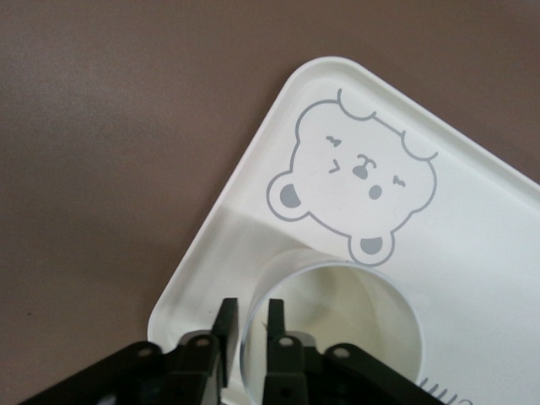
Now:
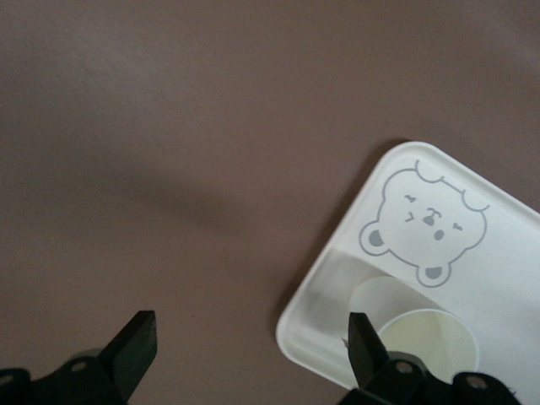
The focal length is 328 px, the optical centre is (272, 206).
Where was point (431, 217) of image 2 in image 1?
[363, 167]
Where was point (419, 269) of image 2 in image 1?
[352, 240]
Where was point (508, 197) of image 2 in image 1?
[460, 136]
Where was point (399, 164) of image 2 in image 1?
[316, 94]
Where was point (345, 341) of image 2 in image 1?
[253, 346]
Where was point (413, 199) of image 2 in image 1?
[337, 142]
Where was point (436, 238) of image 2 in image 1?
[372, 196]
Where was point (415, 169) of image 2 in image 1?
[338, 100]
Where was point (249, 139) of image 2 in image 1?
[109, 55]
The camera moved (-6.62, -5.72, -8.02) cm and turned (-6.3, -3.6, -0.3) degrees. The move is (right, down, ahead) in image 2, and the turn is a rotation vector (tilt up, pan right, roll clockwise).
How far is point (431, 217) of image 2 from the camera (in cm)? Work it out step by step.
Match in image 1: (363, 167)
Lens distortion: small
With the camera's turn undone = (363, 167) rotated by (6.3, 3.6, 0.3) degrees = (388, 129)
Parallax in y = 129 - 217 = -88 px
Pixels from centre = 129 - 206 = -77 px
Depth = (focal length * move down - pixels from centre * move ahead) / parallax = (328 * (-5.72) - (-77) * (-8.02)) / (-88) = (-1876.16 - 617.54) / (-88) = -2493.7 / (-88) = 28.3 cm
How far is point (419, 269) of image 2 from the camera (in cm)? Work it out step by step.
Match in image 1: (352, 240)
Lens distortion: small
With the camera's turn undone = (352, 240) rotated by (6.3, 3.6, 0.3) degrees = (374, 205)
Parallax in y = 205 - 269 = -64 px
Pixels from centre = 205 - 206 = -1 px
Depth = (focal length * move down - pixels from centre * move ahead) / parallax = (328 * (-5.72) - (-1) * (-8.02)) / (-64) = (-1876.16 - 8.02) / (-64) = -1884.18 / (-64) = 29.4 cm
